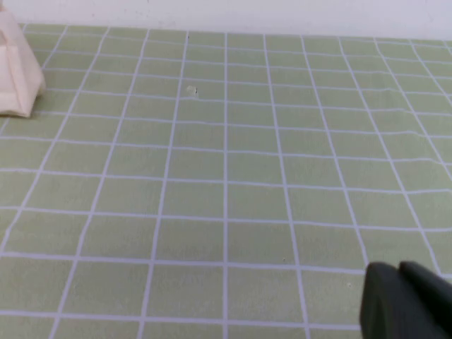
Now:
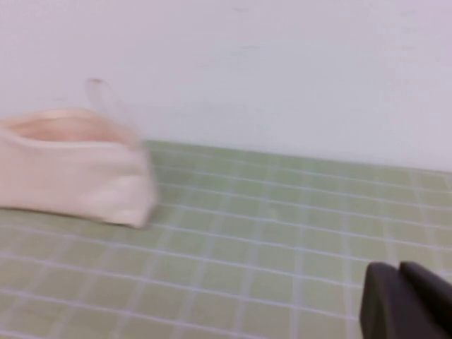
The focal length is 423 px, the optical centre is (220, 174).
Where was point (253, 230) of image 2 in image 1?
[169, 110]
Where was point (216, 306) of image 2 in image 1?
[129, 192]
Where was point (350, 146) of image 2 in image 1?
[274, 16]
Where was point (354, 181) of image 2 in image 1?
[280, 54]
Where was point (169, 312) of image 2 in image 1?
[69, 204]
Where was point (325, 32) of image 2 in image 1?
out of view
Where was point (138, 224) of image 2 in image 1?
[21, 111]
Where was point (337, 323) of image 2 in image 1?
[269, 193]
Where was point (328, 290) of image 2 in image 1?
[257, 162]
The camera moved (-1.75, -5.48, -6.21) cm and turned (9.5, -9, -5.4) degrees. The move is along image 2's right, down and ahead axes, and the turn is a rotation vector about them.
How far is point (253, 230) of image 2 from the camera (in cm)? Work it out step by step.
Match in image 1: (169, 110)
Lens distortion: small
Corrected for the turn = (169, 110) rotated by (-9.5, 9, 5.4) degrees = (239, 180)
Shift in y = 180 - 230 = -50 px
Pixels from centre = 180 - 174 = 6 px
Depth = (focal length × move down - pixels from centre × move ahead) / shift = (423 × (-5.48) - 6 × (-6.21)) / (-50) = (-2318.04 - (-37.26)) / (-50) = -2280.78 / (-50) = 45.6 cm
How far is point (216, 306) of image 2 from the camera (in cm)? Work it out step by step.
Match in image 1: (129, 192)
Lens distortion: small
Corrected for the turn = (129, 192) rotated by (-9.5, 9, 5.4) degrees = (191, 257)
Shift in y = 257 - 306 = -49 px
Pixels from centre = 257 - 174 = 83 px
Depth = (focal length × move down - pixels from centre × move ahead) / shift = (423 × (-5.48) - 83 × (-6.21)) / (-49) = (-2318.04 - (-515.43)) / (-49) = -1802.61 / (-49) = 36.8 cm
